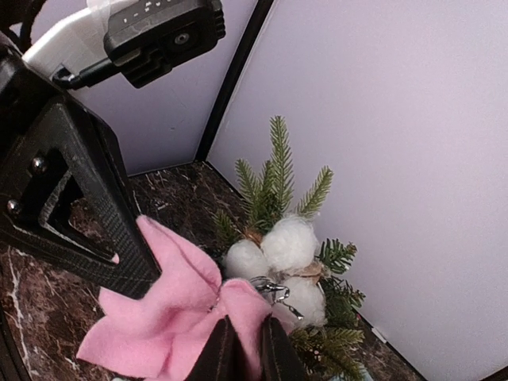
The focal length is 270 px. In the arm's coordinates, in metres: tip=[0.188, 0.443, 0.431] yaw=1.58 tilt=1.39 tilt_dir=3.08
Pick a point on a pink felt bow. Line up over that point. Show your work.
Pink felt bow: at (152, 337)
Spot straight below the gripper: (247, 329)
Gap right in the picture ≈ -0.033 m
Gap up in the picture ≈ -0.007 m
Picture right, in the arm's axes = (cos(yaw), sin(yaw)) = (cos(1.58), sin(1.58)) = (-0.009, 1.000)
Picture up, in the arm's axes = (-sin(yaw), cos(yaw)) = (-1.000, -0.009)
Move = gap right × picture right + gap up × picture up = -0.033 × (-0.009, 1.000) + (-0.007) × (-1.000, -0.009) = (0.007, -0.033) m
Target = tip + move = (0.188, 0.443) + (0.007, -0.033) = (0.195, 0.410) m
Length of the move = √(0.007² + (-0.033)²) = 0.034 m
Lined up to begin with (within 0.02 m)? 0.034 ≥ 0.02, so no
